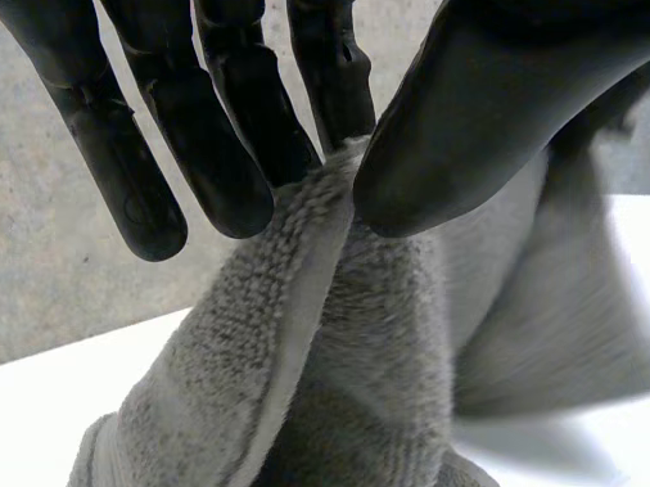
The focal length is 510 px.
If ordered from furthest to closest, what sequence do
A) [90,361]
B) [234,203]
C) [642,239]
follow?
1. [642,239]
2. [90,361]
3. [234,203]

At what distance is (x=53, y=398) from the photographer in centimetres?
49.8

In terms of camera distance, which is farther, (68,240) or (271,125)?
(68,240)

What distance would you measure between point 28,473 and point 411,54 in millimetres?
742

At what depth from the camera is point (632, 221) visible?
2.503 feet

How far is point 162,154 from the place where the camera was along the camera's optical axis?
654 mm

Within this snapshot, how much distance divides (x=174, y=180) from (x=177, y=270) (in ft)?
0.40

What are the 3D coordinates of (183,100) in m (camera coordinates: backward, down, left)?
(-0.120, -0.034, 0.034)

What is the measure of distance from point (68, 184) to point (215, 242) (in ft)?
0.66

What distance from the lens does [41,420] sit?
1.506ft

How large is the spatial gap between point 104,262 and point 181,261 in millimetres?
99

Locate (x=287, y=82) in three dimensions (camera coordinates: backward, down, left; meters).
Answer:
(-0.723, -0.231, 0.055)

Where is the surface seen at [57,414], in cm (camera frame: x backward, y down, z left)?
(-46.9, 16.4, 25.7)

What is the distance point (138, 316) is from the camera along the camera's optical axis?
0.67m

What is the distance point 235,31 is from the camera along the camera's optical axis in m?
0.14

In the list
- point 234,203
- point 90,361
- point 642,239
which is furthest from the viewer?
point 642,239

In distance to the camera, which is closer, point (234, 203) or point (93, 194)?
point (234, 203)

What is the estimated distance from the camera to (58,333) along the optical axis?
624 millimetres

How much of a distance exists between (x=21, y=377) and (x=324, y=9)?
58.3 cm

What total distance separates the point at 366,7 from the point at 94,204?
19.24 inches

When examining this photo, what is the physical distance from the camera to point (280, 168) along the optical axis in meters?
0.14

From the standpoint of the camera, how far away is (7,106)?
1.872 feet
